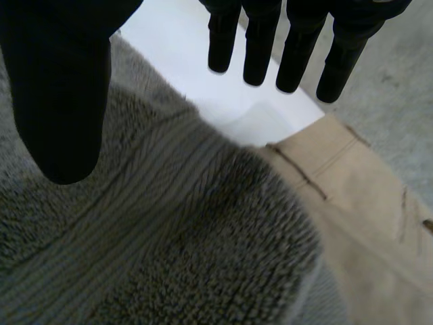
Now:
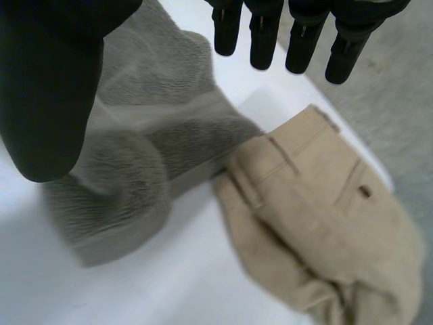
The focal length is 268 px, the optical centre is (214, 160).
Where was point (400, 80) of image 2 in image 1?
[424, 94]
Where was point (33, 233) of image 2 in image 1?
out of view
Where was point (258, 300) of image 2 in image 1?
out of view
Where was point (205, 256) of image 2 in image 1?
out of view
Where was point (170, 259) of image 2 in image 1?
out of view
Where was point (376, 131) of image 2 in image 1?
[398, 158]
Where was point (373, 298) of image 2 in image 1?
out of view
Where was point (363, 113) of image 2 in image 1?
[380, 137]
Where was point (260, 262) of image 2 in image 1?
out of view
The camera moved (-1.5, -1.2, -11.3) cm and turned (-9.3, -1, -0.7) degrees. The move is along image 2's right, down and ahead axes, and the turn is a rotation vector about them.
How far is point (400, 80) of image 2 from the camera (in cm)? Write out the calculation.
Same point in image 1: (424, 94)
Lens distortion: small
With the camera's turn undone = (424, 94) rotated by (9.3, 1, 0.7) degrees = (445, 47)
Parallax in x = 445 - 400 = 45 px
Pixels from centre = 445 - 214 = 231 px
Depth = (focal length * move right - pixels from centre * move ahead) / parallax = (268 * (-1.5) - 231 * (-11.3)) / 45 = (-402 - (-2610.3)) / 45 = 2208.3 / 45 = 49.1 cm
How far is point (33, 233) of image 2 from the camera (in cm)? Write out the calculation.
Same point in image 1: out of view, so can't triangulate
Depth by eye: about 17.8 cm
